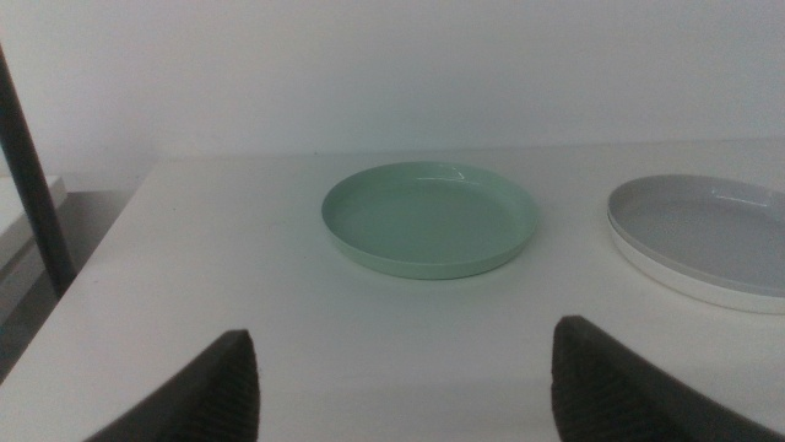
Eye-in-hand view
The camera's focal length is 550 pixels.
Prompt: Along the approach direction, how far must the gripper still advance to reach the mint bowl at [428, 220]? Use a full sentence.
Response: Ignoring sideways offset, the mint bowl is ahead of the fingertips along the gripper's axis by 354 mm.

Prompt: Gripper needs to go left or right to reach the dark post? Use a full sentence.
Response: Relative to the end effector, the dark post falls on the left.

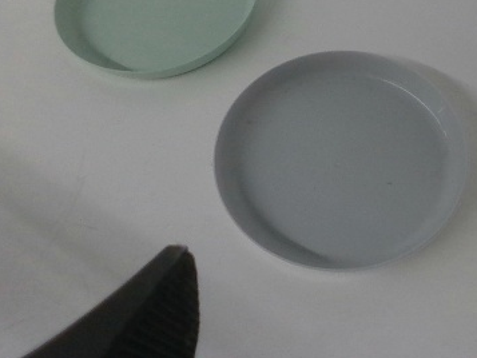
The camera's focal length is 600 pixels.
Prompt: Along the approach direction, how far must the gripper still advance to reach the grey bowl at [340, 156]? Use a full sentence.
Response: Ignoring sideways offset, the grey bowl is ahead of the fingertips along the gripper's axis by 316 mm.

